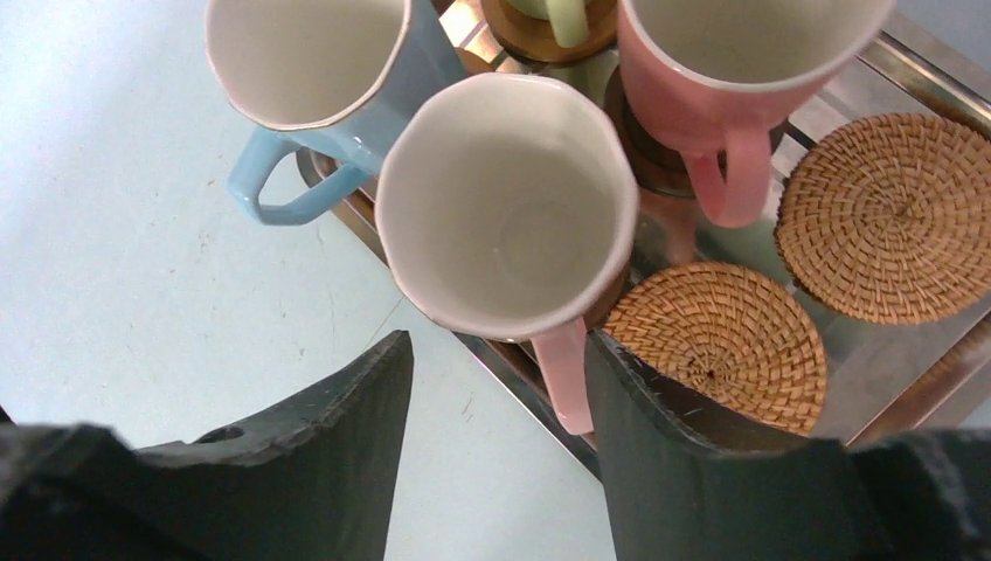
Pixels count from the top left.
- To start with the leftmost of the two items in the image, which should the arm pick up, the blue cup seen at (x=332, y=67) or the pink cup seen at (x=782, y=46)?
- the blue cup
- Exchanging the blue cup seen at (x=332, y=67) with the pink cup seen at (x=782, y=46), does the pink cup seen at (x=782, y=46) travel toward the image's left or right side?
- left
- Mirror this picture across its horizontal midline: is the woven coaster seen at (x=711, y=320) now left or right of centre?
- right
